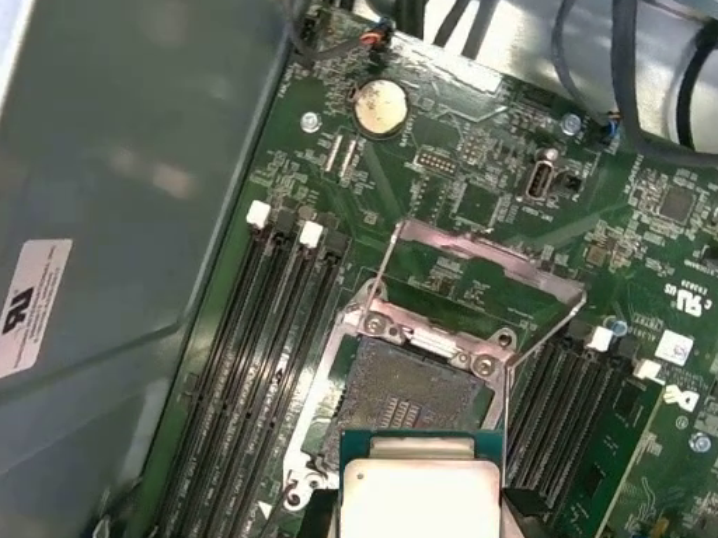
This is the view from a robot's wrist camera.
How far into the scene is the cpu seen at [418, 534], counting from the camera? A rough figure will do. Reply in plain English. Relative to the camera, the cpu seen at [418, 534] sits at a depth of 145 millimeters.
Which one is more in the foreground, the spot at [135, 44] or the spot at [390, 412]? Reply in plain English. For the spot at [135, 44] versus the spot at [390, 412], closer to the camera is the spot at [135, 44].
What depth would a depth sensor at the camera report for the spot at [185, 387]? A rough figure will do. Reply in plain English. The depth of the spot at [185, 387] is 229 millimeters.
How big is the depth gap between the spot at [90, 461] and the spot at [342, 471]? A rough figure will do. Reply in plain English. With the spot at [342, 471] set to zero depth, the spot at [90, 461] sits at 37 millimeters.
